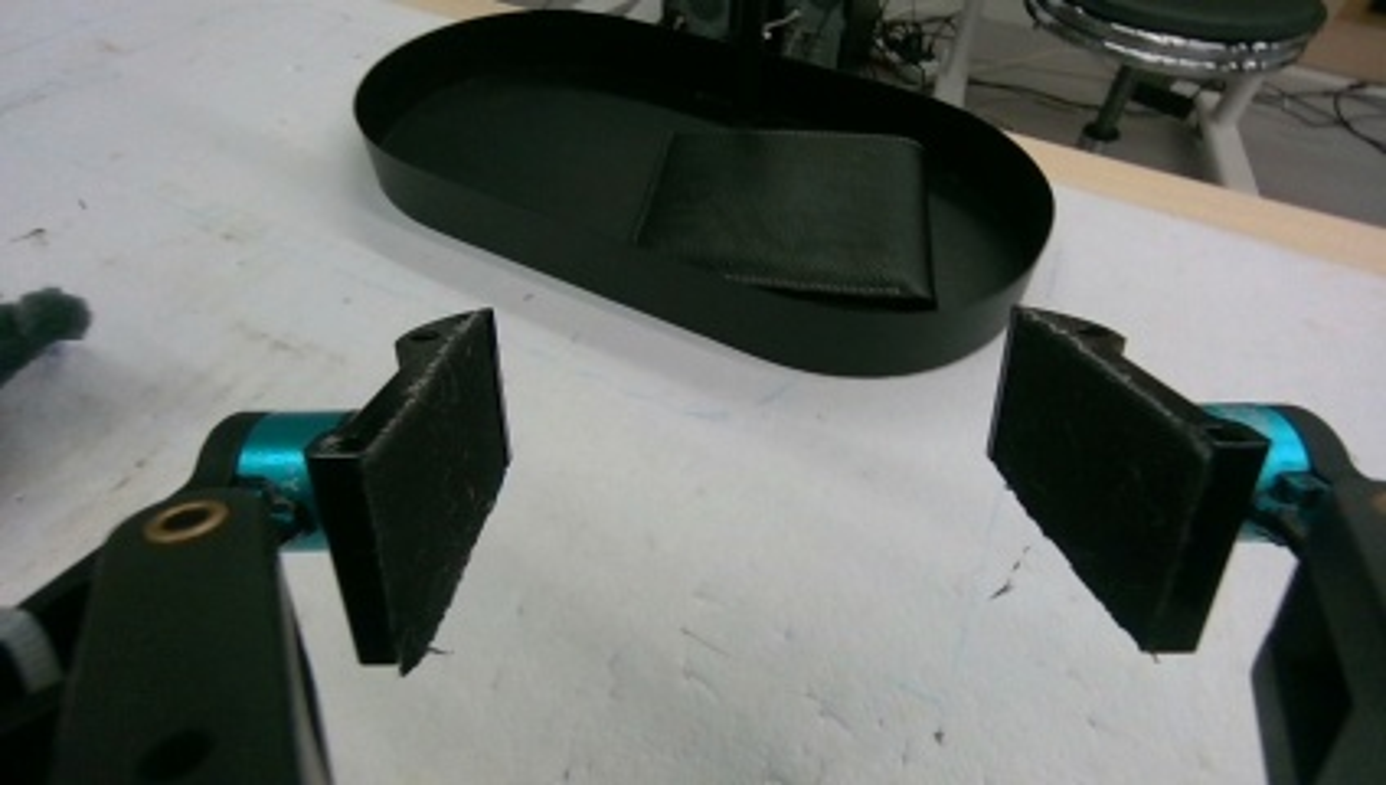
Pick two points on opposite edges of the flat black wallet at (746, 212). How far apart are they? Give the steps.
True size: about 11.0 cm
Edges: (643, 208), (927, 219)
Size in pixels = sqrt((927 - 643)^2 + (219 - 208)^2) = 284 px
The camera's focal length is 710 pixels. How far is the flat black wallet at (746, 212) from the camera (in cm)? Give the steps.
Distance = focal length * true size / size in pixels = 710 * 11.0 / 284 = 27.5 cm
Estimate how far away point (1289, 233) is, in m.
0.320
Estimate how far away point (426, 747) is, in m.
0.162
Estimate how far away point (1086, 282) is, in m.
0.277
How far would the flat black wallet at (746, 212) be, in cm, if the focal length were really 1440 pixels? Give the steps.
Distance = focal length * true size / size in pixels = 1440 * 11.0 / 284 = 55.8 cm
